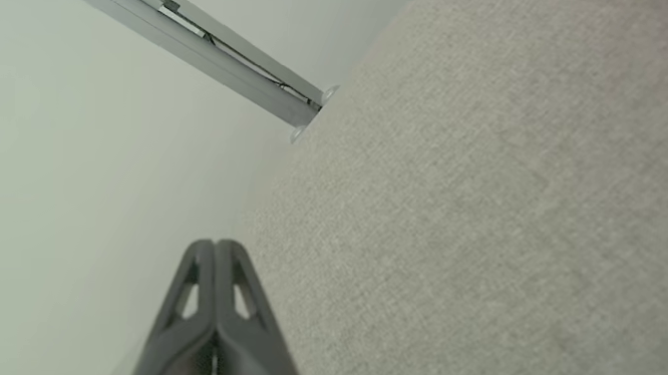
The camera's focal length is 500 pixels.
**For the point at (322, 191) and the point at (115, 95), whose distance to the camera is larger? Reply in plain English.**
Ranking the point at (322, 191) and the point at (115, 95) by depth, the farther comes out as the point at (115, 95).

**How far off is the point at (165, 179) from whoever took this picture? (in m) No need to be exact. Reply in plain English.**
From the viewpoint of this photo, the point at (165, 179) is 0.71 m away.

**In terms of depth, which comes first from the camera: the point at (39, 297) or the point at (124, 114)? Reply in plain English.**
Weighing the point at (39, 297) against the point at (124, 114) for camera distance, the nearer is the point at (124, 114).

